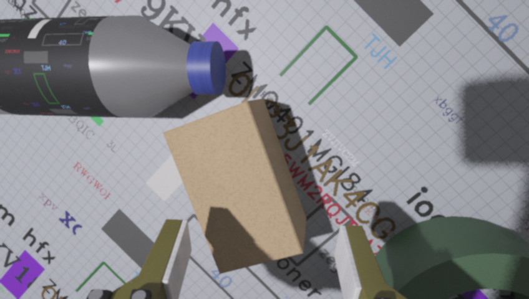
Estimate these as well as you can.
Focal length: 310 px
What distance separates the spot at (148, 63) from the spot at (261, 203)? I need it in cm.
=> 9.5
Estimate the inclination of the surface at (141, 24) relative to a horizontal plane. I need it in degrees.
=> 65
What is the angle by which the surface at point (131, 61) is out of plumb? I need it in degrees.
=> 60
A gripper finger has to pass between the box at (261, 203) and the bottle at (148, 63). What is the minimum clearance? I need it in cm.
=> 1.0
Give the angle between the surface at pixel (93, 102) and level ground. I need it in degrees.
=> 42
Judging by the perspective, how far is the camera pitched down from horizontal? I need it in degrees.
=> 76
